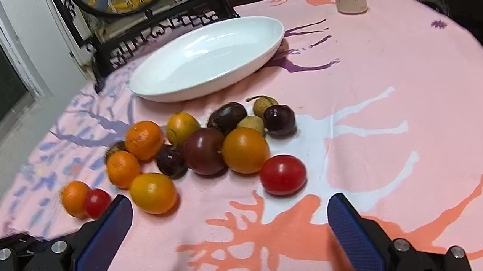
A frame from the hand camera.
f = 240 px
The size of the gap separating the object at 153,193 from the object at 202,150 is 0.020 metres.
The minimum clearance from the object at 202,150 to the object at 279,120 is 0.037 metres.
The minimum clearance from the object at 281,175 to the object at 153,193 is 0.069 metres.
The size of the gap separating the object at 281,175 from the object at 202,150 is 0.038 metres.
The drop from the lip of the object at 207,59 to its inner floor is 0.032 metres.
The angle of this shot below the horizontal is 41°.
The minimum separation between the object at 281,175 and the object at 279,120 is 0.041 metres.
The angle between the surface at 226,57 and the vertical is 88°.
